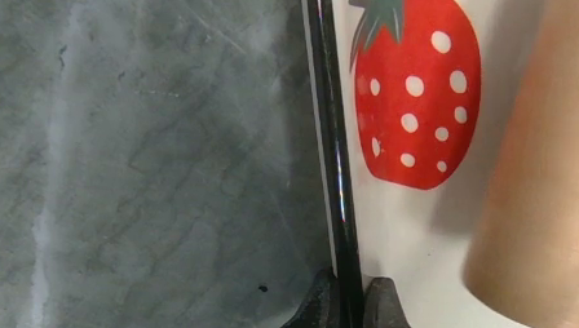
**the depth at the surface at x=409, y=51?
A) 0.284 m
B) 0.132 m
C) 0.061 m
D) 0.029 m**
B

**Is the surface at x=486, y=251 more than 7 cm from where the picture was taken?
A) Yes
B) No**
A

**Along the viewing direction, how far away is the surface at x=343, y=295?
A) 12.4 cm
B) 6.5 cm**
A

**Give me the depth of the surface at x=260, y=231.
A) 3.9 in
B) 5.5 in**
B

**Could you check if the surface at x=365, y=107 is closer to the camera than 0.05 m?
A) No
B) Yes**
A

